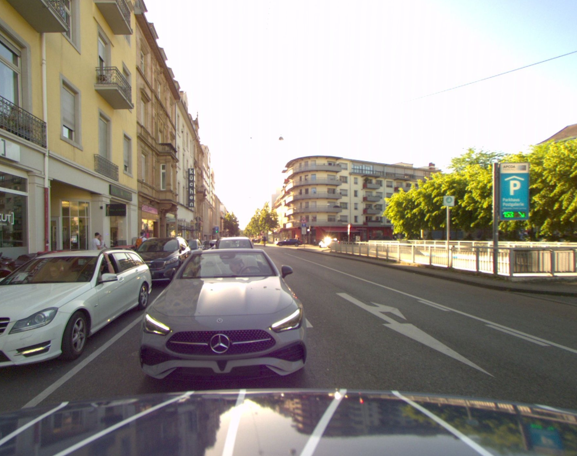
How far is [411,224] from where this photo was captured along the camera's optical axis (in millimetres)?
34325

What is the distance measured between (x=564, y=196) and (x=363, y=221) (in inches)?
1905

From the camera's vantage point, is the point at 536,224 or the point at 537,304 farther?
the point at 536,224

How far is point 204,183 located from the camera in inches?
2038

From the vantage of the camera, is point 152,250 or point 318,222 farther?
point 318,222

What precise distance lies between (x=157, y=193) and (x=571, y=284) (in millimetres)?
22884

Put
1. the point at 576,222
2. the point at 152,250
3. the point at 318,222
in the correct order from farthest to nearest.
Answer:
the point at 318,222 → the point at 576,222 → the point at 152,250

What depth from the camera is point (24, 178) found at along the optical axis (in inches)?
328

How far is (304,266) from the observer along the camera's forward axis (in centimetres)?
1693

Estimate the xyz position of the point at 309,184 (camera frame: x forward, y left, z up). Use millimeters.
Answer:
(63091, -3703, 8892)

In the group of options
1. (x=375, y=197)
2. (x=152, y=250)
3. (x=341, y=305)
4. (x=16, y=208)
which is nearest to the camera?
(x=341, y=305)

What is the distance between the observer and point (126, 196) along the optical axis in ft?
52.0

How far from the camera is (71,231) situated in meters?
14.0

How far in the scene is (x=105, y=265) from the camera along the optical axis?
5.10m

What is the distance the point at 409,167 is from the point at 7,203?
3136 inches

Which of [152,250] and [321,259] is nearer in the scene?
[152,250]

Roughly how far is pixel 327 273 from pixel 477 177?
22575 millimetres

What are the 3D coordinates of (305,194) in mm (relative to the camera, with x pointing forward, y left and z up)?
(62178, -2885, 6836)

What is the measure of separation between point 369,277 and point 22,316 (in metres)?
11.6

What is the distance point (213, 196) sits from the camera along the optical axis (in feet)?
226

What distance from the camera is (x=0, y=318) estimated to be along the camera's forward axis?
2984 millimetres

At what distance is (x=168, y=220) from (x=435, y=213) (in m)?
25.1

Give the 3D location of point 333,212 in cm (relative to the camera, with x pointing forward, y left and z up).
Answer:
(6458, -881, 323)
